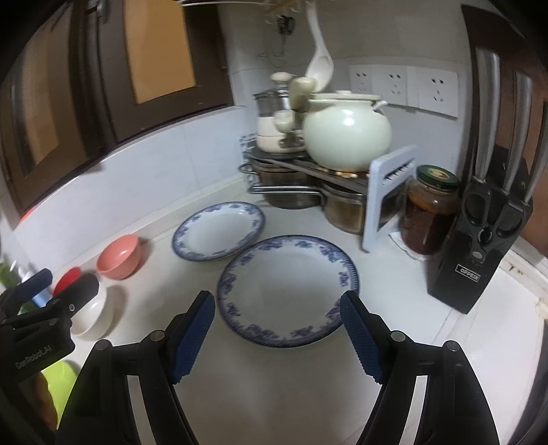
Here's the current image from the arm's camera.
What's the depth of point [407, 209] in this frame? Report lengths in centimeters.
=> Maybe 30.8 centimeters.
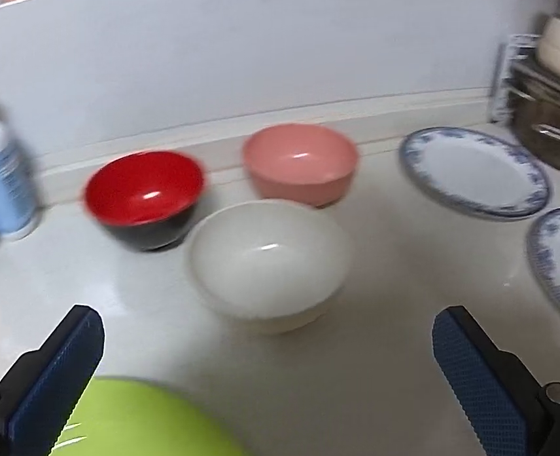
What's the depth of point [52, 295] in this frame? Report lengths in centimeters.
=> Maybe 32.2 centimeters.
